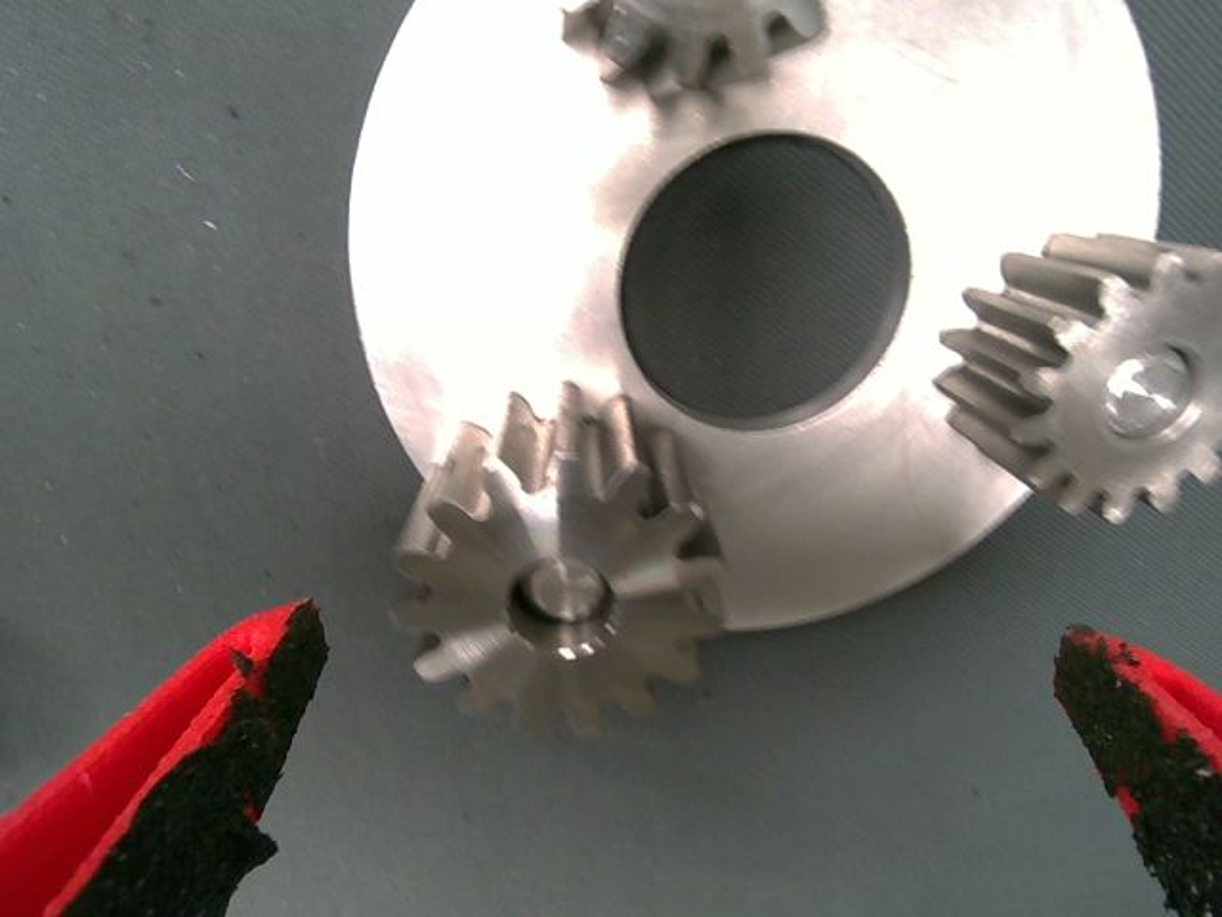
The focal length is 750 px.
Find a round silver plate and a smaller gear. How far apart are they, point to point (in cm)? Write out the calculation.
Round silver plate: pixel (1003, 119), depth ≈ 12.1 cm
Smaller gear: pixel (1083, 386), depth ≈ 10.8 cm
Gap in the image plane ≈ 4.5 cm
Depth gap = 12.1 − 10.8 = 1.3 cm
Distance = √(gap in the image plane² + depth gap²) = √(4.5² + 1.3²) = 4.7 cm
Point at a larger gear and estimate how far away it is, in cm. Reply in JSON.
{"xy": [558, 543], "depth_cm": 10.5}
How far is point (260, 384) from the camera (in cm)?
13.3
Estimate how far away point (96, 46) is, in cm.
11.2
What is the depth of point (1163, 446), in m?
0.113
